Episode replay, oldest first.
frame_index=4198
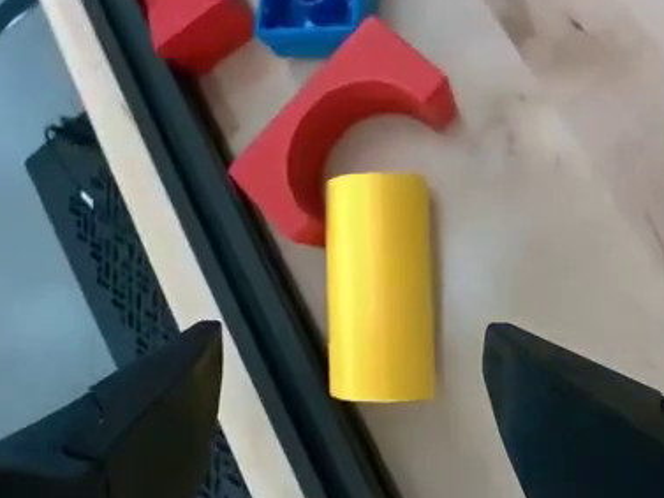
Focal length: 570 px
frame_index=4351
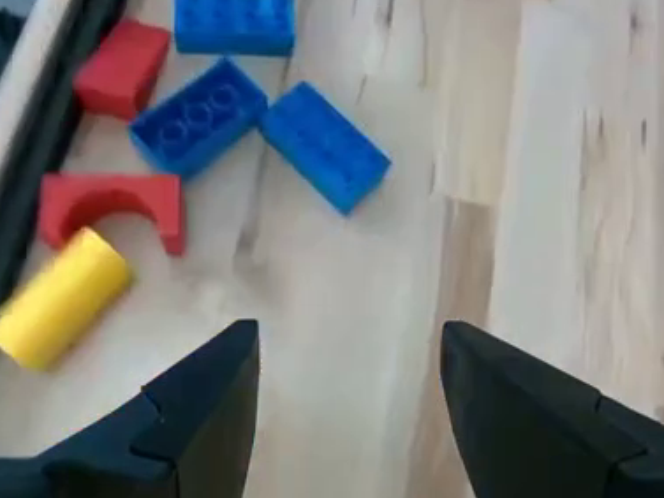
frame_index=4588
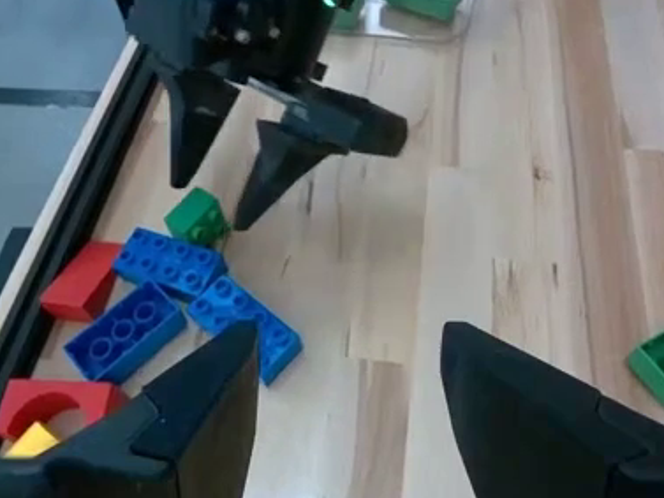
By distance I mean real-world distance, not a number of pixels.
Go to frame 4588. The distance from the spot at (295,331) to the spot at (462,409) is 23 centimetres.
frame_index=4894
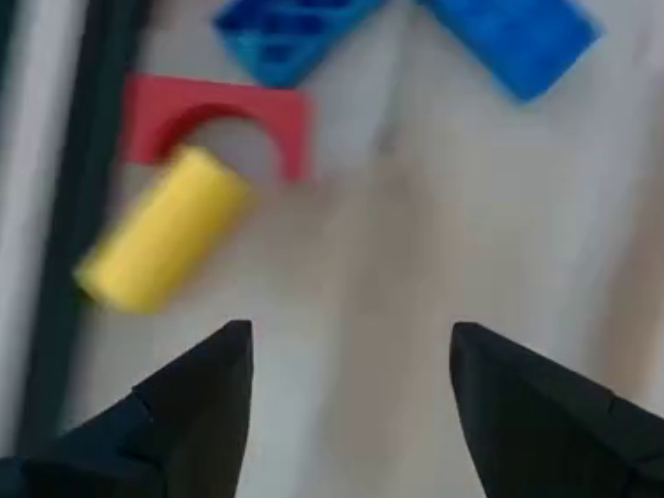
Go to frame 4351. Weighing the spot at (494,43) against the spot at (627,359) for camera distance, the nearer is the spot at (627,359).
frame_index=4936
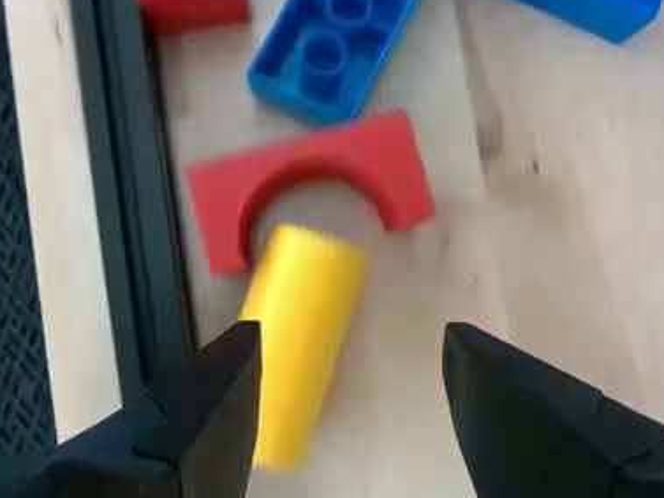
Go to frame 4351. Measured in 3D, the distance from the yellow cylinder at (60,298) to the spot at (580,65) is 31 centimetres.
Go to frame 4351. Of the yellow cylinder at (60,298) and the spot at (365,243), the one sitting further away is the spot at (365,243).
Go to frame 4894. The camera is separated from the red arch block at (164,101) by 18 centimetres.
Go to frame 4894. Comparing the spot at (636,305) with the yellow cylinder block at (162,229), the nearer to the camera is the yellow cylinder block at (162,229).
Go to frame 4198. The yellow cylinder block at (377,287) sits 15 centimetres from the camera.
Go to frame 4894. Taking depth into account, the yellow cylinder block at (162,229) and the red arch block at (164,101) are 4 centimetres apart.
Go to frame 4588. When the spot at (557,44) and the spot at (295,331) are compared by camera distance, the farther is the spot at (557,44).
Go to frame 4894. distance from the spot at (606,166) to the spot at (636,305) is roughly 6 centimetres
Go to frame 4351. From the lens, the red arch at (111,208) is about 27 centimetres away.
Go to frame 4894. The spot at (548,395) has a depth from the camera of 7 centimetres.
